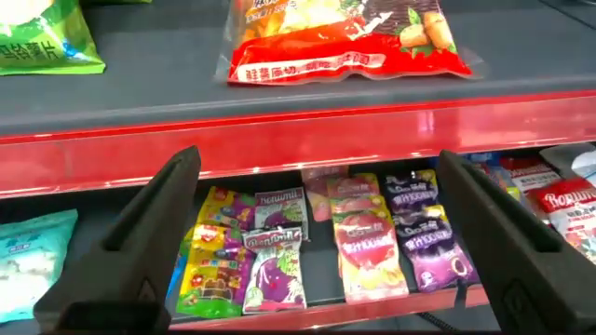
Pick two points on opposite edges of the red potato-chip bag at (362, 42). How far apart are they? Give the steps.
True size ≈ 15.6 cm
Opposite edges: (237, 42), (453, 42)
Size in the image = 453 - 237 = 216 px
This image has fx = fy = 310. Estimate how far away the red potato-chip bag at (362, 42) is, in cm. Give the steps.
Depth = focal length · true size / size in the image = 310 · 15.6 / 216 = 22.4 cm
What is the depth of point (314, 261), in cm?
56.8
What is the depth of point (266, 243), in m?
0.556
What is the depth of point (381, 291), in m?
0.530
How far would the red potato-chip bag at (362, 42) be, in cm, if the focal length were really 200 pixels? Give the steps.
Depth = focal length · true size / size in the image = 200 · 15.6 / 216 = 14.4 cm
